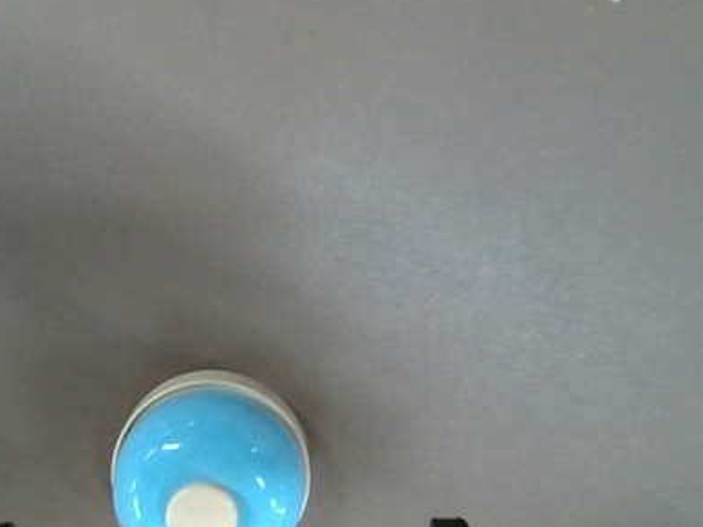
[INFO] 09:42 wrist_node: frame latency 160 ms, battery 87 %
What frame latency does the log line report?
The log line reports a frame latency of 160 ms.
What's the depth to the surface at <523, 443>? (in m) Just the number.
0.238
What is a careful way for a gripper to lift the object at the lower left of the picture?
Grip it gently around its outer rim so the smooth top doesn't slip.
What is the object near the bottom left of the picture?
A shiny dome, like a desk bell
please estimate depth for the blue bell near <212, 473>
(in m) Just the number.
0.191
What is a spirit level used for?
It is used to check whether a surface is perfectly horizontal or vertical.
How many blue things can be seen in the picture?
One
